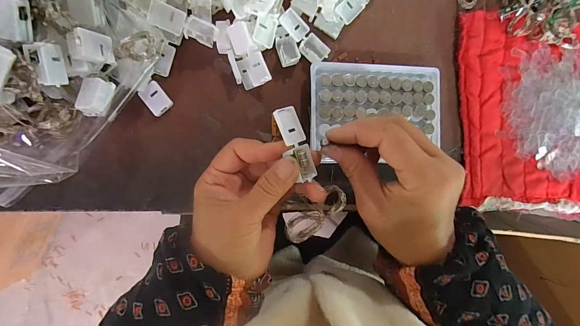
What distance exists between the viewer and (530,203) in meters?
0.328

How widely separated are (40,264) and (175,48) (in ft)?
3.198

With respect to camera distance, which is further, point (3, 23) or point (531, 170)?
point (531, 170)

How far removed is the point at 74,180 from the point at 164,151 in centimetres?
7.9

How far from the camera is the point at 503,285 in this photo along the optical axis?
223 millimetres

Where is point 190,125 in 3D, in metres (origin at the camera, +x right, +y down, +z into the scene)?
(-0.092, -0.035, 0.279)

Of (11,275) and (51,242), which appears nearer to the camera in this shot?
(11,275)

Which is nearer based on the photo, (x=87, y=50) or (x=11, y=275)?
(x=87, y=50)

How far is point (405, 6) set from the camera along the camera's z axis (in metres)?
0.315

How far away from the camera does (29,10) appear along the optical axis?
0.638 ft

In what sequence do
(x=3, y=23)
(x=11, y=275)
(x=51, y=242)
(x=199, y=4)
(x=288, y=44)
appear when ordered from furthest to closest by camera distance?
1. (x=51, y=242)
2. (x=11, y=275)
3. (x=288, y=44)
4. (x=199, y=4)
5. (x=3, y=23)

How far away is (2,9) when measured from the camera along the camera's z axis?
0.605 ft

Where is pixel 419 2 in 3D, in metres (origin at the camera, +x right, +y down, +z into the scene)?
(0.135, -0.168, 0.317)

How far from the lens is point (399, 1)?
1.030 feet

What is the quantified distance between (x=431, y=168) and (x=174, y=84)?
22.5 centimetres

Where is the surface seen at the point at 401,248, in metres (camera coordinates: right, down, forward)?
(0.080, 0.062, 0.219)

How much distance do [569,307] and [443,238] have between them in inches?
33.19

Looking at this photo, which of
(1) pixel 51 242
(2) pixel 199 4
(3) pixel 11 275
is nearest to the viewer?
(2) pixel 199 4

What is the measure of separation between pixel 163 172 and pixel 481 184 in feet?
1.050

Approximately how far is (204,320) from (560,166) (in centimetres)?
39.1

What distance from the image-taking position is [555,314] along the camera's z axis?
784 mm

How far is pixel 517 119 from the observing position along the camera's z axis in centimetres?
32.7

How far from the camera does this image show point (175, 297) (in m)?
0.210
